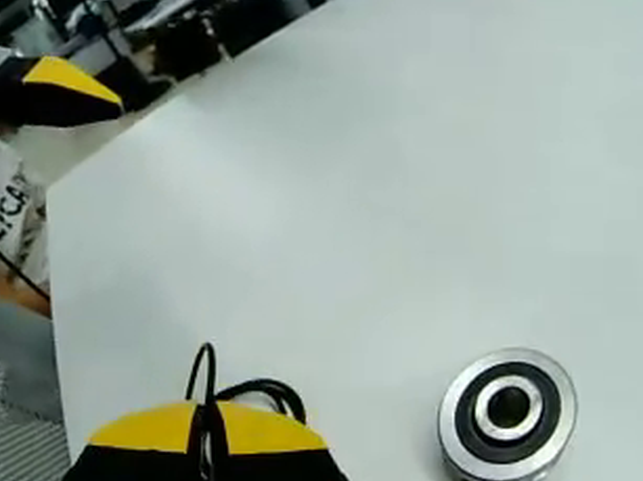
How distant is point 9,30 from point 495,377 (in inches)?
200.09

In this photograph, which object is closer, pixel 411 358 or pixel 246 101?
pixel 411 358

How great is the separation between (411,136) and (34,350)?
269 mm

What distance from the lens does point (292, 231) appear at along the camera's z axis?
0.774ft

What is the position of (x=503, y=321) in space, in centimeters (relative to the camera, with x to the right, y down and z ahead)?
(6.9, 3.1, 15.4)

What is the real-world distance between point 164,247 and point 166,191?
7.2cm

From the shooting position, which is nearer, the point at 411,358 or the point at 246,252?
the point at 411,358

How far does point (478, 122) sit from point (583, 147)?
0.223 ft

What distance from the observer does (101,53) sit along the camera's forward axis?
2.853 m

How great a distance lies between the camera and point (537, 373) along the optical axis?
0.115 m

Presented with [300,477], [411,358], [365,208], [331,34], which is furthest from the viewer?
[331,34]

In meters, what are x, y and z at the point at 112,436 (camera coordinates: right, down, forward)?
(-0.040, 0.042, 0.077)

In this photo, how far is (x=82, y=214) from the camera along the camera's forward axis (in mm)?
353

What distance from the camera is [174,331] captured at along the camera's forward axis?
20.8cm

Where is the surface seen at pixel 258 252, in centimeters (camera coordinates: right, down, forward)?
(-3.3, 0.6, 23.2)

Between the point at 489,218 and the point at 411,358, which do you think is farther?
the point at 489,218

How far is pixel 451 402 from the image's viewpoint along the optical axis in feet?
0.399

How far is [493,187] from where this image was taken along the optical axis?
20.4 centimetres

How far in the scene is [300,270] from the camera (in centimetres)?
21.2

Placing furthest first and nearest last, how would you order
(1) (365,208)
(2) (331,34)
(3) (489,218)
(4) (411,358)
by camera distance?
(2) (331,34) > (1) (365,208) > (3) (489,218) > (4) (411,358)

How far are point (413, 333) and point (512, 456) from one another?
6.9 cm

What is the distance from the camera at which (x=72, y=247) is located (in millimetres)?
314

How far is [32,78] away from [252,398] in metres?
0.159
